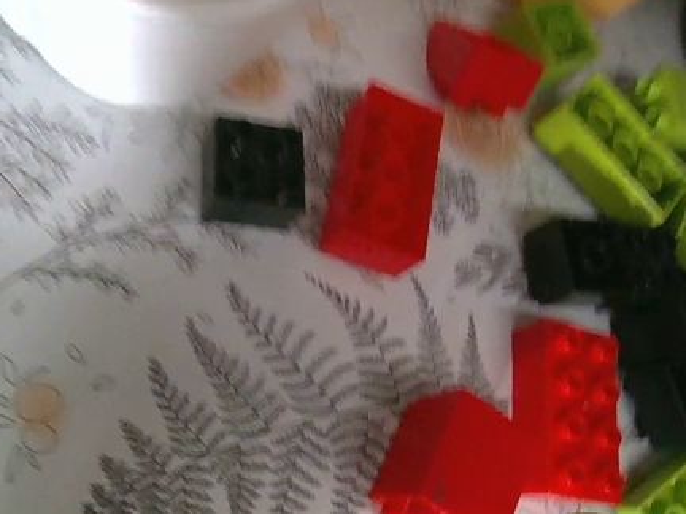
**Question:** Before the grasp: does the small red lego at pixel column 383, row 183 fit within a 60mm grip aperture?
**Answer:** yes

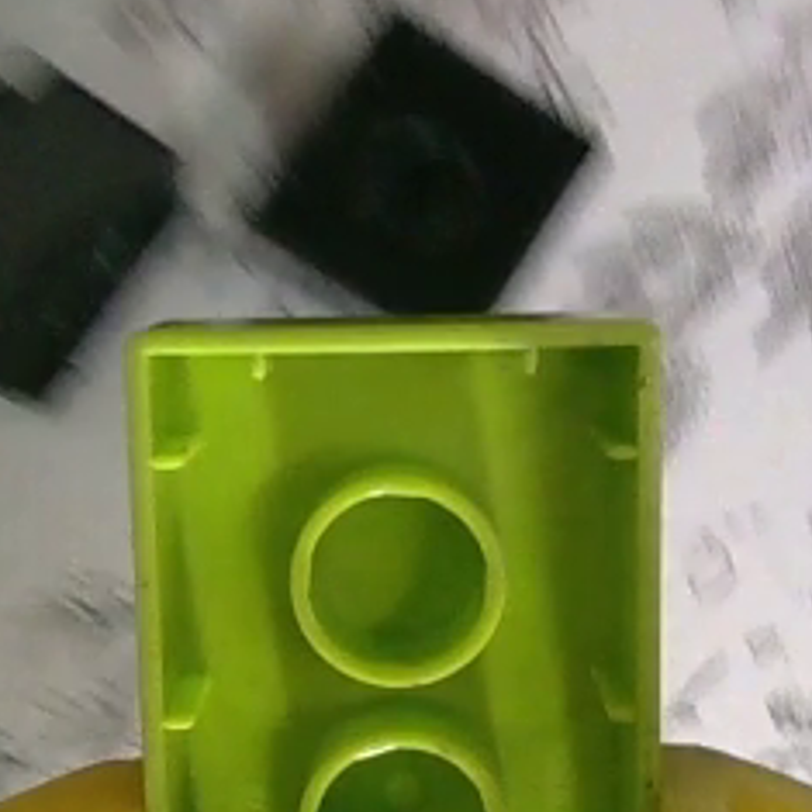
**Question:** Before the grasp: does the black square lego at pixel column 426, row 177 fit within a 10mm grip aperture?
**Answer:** no

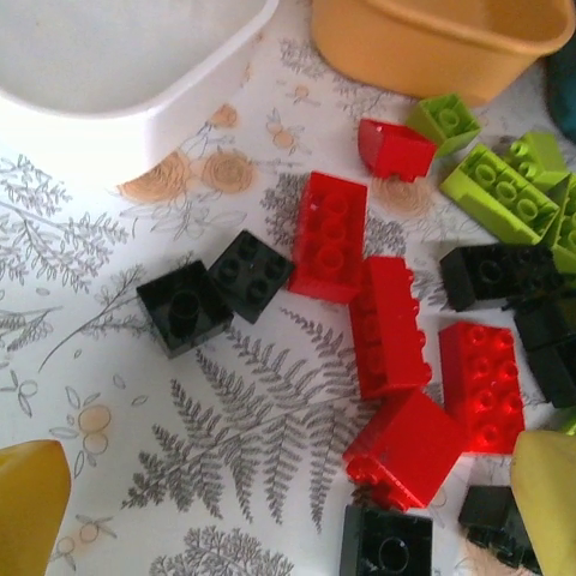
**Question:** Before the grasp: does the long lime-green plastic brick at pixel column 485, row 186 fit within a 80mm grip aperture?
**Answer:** yes

